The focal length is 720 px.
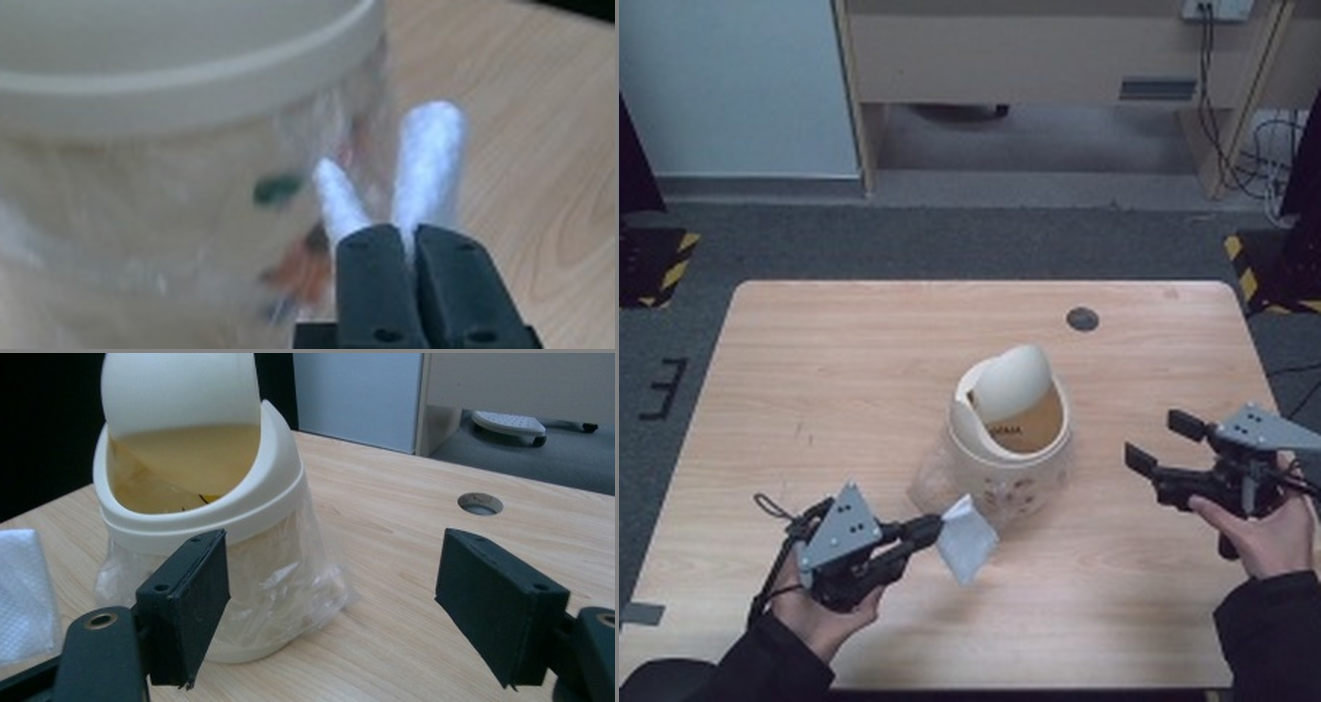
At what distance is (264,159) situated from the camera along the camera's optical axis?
189 mm

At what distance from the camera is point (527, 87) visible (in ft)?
1.492

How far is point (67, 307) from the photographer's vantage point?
0.689 feet

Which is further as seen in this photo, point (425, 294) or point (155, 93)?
point (155, 93)

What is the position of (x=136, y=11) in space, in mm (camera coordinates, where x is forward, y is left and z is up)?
(162, 37, 35)

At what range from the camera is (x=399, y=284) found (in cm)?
9.2

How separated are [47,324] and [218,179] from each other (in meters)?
0.082

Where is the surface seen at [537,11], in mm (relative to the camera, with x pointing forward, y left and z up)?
(549, -175, 122)

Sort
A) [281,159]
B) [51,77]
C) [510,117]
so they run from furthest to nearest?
[510,117] → [281,159] → [51,77]

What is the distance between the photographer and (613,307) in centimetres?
29.5

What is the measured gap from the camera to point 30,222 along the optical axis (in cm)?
19.3

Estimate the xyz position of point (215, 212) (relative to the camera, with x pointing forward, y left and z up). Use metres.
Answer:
(0.191, 0.024, -0.010)

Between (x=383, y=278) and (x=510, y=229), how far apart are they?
26.2 cm

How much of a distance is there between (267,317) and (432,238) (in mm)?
113

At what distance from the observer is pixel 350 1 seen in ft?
0.659

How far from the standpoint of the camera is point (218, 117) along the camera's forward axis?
176mm

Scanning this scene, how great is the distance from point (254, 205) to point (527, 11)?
0.420 meters

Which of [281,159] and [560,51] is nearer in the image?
[281,159]

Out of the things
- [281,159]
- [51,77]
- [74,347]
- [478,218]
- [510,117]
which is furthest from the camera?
[510,117]

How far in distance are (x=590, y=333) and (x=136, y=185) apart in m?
0.198

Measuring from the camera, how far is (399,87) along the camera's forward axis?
0.451m

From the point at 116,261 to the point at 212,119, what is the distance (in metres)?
0.051

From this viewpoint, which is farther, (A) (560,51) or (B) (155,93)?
(A) (560,51)
